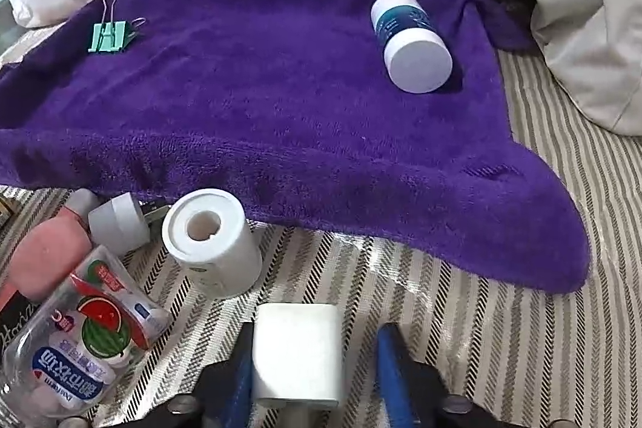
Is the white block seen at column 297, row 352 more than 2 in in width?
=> No
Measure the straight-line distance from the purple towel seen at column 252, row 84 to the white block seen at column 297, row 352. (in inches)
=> I'd say 6.4 in.
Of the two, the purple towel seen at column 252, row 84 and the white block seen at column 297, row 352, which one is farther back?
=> The purple towel is the more distant one.
